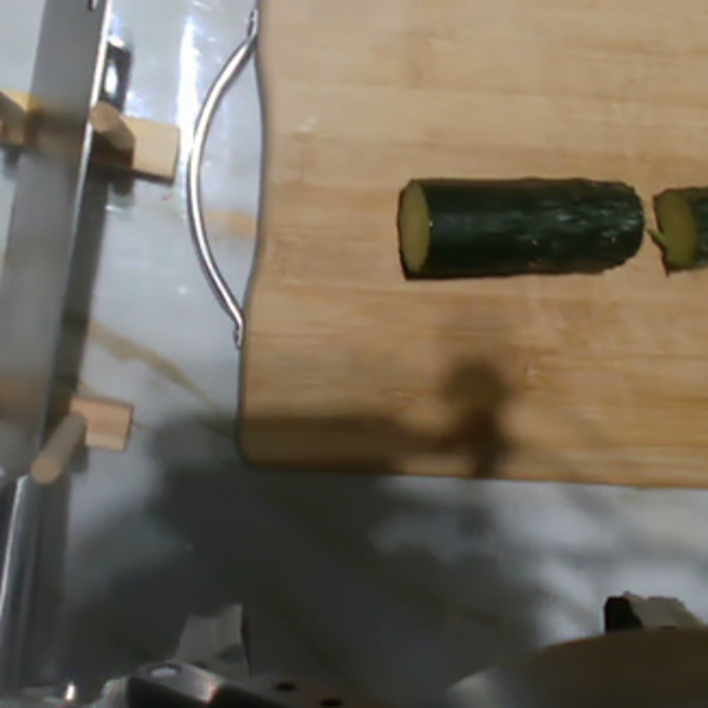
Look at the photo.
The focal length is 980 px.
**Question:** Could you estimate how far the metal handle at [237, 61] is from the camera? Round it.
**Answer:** Around 39 centimetres.

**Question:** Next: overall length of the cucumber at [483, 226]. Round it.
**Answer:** Around 9 centimetres.

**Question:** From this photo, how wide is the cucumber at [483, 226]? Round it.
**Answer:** Around 3 centimetres.

